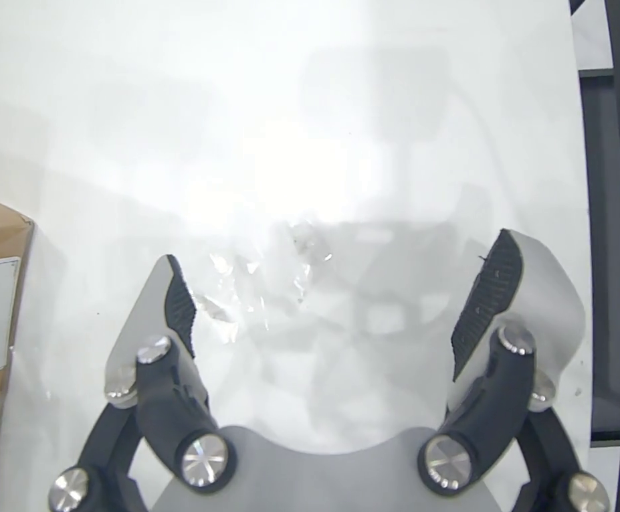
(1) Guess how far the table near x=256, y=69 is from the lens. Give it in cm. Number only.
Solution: 15.7
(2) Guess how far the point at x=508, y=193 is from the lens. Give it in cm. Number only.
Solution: 14.1
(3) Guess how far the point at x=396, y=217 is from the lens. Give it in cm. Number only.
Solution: 15.2
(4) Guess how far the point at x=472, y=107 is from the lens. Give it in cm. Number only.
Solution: 14.0
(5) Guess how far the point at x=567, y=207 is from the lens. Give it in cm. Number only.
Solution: 13.6
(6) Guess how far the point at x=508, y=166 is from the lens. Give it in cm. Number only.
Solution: 14.0
